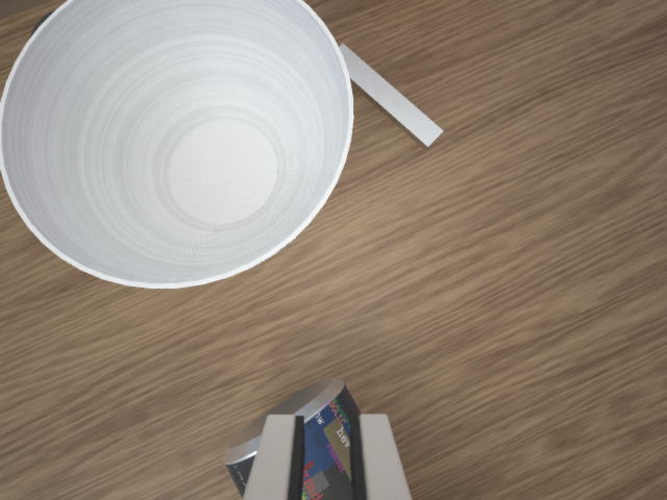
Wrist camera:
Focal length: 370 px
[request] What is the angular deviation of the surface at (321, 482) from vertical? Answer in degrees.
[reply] 77 deg.
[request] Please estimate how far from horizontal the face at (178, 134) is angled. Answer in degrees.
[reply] 46 deg.
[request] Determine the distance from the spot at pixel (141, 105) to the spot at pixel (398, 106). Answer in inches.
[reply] 6.2 inches.
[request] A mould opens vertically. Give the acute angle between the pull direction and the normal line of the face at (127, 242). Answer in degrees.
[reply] 57 deg.
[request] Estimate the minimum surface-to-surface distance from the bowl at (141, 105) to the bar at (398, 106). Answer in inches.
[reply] 2.0 inches.
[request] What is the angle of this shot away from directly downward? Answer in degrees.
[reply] 10 deg.
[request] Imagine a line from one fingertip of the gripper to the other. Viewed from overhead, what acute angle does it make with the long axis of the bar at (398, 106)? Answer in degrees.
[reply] 45 deg.
